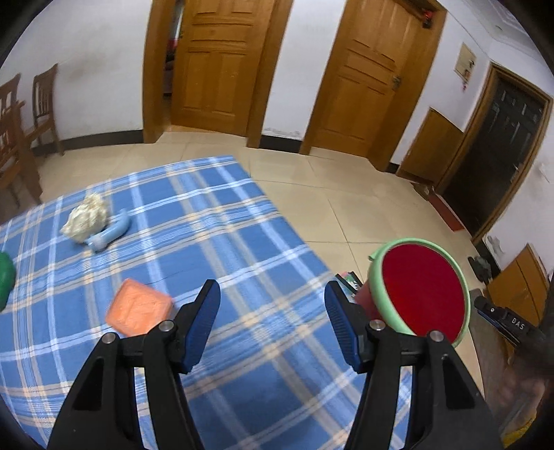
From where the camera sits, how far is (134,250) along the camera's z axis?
0.685 ft

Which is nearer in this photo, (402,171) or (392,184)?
(392,184)

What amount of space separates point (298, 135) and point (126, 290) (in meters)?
1.731

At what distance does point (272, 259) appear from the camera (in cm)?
24.4

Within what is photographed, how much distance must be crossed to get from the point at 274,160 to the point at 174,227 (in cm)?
142.3

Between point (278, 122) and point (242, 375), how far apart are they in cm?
167.3

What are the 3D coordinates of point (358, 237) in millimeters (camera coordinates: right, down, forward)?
(483, 51, 1165)

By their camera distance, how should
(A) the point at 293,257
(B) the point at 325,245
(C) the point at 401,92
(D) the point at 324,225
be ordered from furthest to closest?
(C) the point at 401,92 → (D) the point at 324,225 → (B) the point at 325,245 → (A) the point at 293,257

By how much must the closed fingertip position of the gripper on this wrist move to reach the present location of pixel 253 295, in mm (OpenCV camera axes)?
(-21, 32, 77)

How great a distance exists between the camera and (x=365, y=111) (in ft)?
5.611

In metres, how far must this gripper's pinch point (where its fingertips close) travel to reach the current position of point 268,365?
0.091

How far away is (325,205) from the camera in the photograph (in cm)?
130.9

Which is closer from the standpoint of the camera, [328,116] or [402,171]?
[328,116]

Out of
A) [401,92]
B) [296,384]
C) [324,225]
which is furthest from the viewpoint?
[401,92]

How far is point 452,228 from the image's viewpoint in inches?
63.19

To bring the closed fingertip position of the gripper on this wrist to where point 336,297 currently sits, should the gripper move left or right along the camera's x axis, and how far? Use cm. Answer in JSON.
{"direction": "right", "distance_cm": 3.0}

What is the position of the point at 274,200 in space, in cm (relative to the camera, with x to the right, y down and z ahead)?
(0.1, -16.8, 123.2)

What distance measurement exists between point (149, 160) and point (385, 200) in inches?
72.34

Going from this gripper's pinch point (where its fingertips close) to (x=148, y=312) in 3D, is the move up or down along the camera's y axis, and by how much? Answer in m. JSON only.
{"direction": "down", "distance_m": 0.029}

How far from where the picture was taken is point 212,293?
105 mm

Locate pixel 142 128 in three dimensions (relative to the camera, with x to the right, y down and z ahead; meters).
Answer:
(-1.058, -0.807, 1.331)

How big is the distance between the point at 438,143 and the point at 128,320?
267.6cm

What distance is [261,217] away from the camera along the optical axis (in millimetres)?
289

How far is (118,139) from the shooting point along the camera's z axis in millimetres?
1324

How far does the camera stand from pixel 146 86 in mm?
1092

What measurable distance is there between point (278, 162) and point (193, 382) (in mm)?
1553

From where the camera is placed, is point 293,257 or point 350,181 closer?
point 293,257
